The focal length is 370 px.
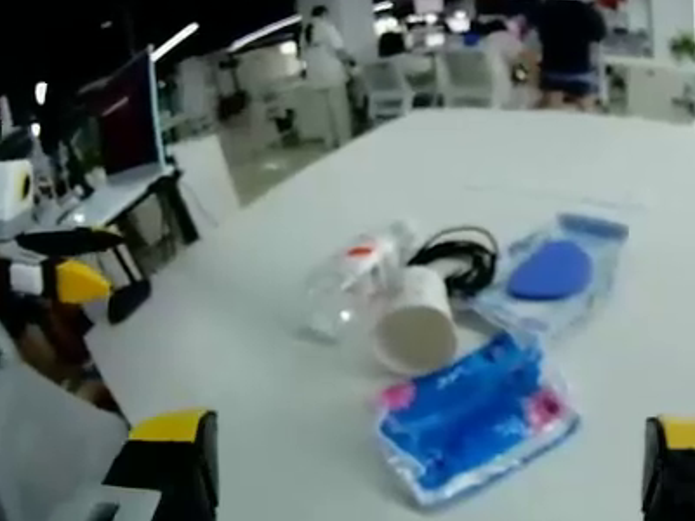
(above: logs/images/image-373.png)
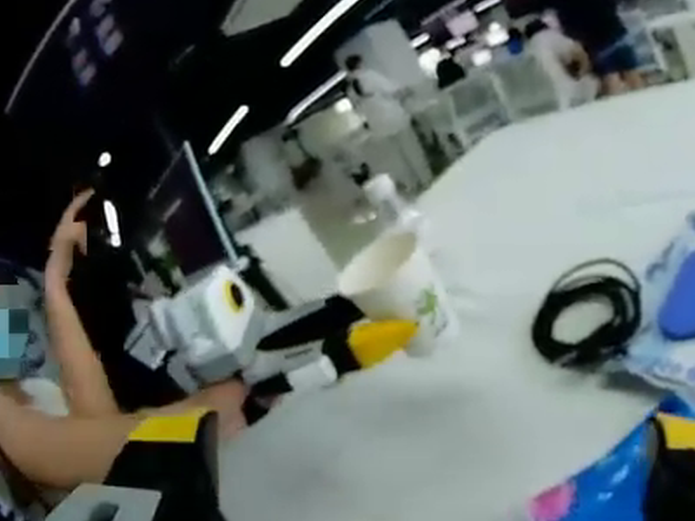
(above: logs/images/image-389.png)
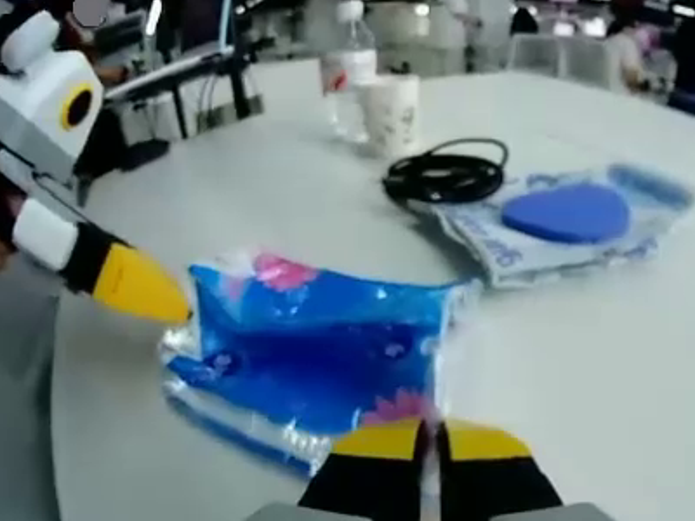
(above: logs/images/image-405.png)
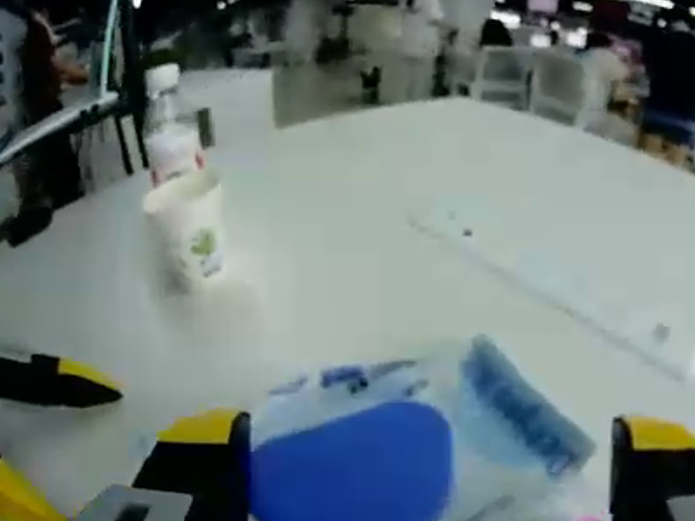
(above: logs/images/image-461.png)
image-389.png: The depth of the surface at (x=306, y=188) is 5.734 m.
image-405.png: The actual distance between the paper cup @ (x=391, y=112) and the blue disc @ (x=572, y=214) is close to 0.205 m.
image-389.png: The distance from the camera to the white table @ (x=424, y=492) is 0.242 m.
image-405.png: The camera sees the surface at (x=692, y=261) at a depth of 0.173 m.
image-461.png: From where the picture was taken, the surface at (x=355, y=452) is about 0.161 m away.
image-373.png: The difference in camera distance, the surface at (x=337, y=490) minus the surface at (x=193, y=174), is -1.741 m.
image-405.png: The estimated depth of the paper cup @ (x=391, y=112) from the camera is 0.345 m.
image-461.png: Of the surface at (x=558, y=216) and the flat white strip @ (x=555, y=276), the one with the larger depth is the surface at (x=558, y=216).
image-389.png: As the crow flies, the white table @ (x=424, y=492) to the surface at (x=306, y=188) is 5.690 m.
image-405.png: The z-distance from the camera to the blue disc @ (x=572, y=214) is 0.220 m.
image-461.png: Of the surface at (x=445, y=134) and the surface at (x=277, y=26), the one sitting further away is the surface at (x=277, y=26).
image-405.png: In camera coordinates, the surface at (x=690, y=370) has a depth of 0.114 m.
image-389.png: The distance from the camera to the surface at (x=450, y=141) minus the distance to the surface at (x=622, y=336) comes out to 3.032 m.
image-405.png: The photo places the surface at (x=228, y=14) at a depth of 0.561 m.
